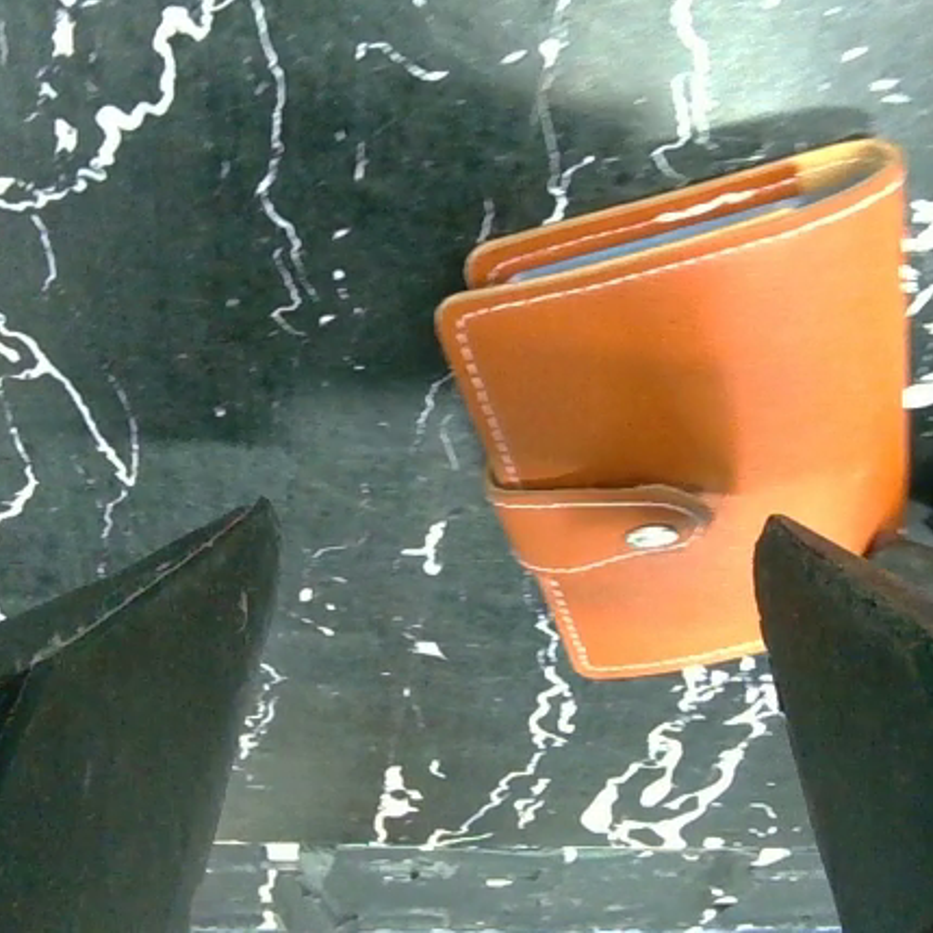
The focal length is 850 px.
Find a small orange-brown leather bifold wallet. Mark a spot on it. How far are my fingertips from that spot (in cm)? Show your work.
Where the fingertips would meet: at (512, 526), depth ≈ 14.9 cm
Small orange-brown leather bifold wallet: at (680, 367), depth ≈ 13.9 cm
Forward = object depth - fingertip depth = 13.9 - 14.9 = -1.0 cm
Right of the fingertips ≈ 2.8 cm
Down from the fingertips ≈ -2.7 cm
Total distance = √(forward² + right² + down²) = √((-1.0)² + 2.8² + (-2.7)²) = 4.0 cm
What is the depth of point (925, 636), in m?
0.087
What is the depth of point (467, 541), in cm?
18.6
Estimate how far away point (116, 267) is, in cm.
14.1
